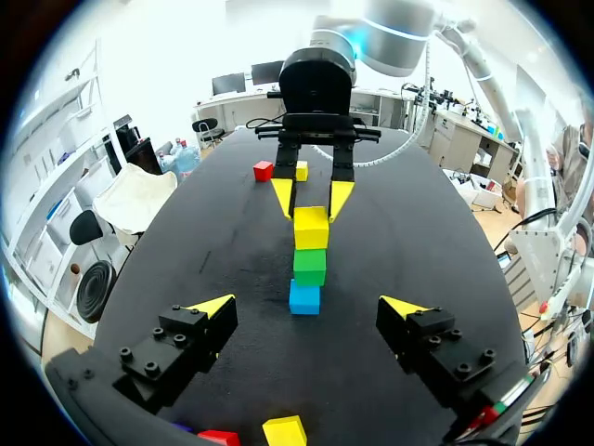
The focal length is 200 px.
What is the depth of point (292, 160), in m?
0.188
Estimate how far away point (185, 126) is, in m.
2.096
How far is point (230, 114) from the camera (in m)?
2.772
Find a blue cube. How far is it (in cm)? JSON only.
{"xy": [303, 297], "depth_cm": 18.8}
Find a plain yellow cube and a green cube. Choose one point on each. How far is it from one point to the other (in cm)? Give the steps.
Plain yellow cube: at (302, 164), depth ≈ 37.5 cm
Green cube: at (308, 264), depth ≈ 18.4 cm
Gap in the image plane ≈ 15.9 cm
Depth gap = 37.5 - 18.4 = 19.1 cm
Distance = √(gap in the image plane² + depth gap²) = √(15.9² + 19.1²) = 24.9 cm
